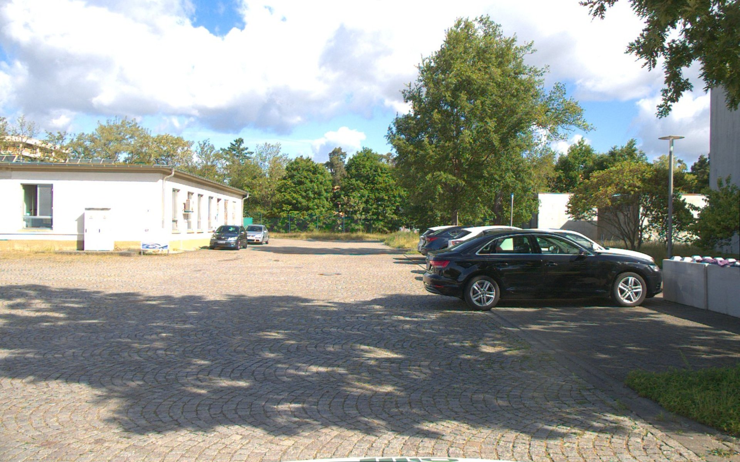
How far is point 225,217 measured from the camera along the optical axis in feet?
155

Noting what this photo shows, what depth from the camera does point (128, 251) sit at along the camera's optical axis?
3149cm

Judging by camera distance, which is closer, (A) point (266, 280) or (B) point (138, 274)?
(A) point (266, 280)

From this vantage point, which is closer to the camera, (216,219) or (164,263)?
(164,263)

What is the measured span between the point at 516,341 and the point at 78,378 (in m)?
5.56

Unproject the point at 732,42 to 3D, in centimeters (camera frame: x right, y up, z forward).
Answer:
(293, 145, 510)

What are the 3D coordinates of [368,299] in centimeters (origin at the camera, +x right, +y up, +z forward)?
(-17, -157, 1420)

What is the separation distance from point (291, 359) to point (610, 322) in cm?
544

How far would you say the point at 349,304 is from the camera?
43.7 ft

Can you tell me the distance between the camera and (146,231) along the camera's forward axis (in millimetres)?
30183

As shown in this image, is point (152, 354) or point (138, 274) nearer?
point (152, 354)

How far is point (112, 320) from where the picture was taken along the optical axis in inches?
463

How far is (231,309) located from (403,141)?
19.2 meters

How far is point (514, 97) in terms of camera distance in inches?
1302

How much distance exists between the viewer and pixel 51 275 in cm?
2108

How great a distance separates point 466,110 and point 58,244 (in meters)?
21.3

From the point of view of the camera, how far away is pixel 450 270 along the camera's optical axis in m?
11.7

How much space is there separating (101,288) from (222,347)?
1089 cm

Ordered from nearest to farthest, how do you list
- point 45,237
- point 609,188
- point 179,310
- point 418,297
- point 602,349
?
point 602,349 < point 179,310 < point 418,297 < point 609,188 < point 45,237

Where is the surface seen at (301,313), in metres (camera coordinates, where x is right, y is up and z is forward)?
(-1.45, -1.61, 12.20)

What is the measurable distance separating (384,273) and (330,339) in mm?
12434

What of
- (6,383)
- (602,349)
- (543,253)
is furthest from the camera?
(543,253)

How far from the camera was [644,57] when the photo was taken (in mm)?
7204
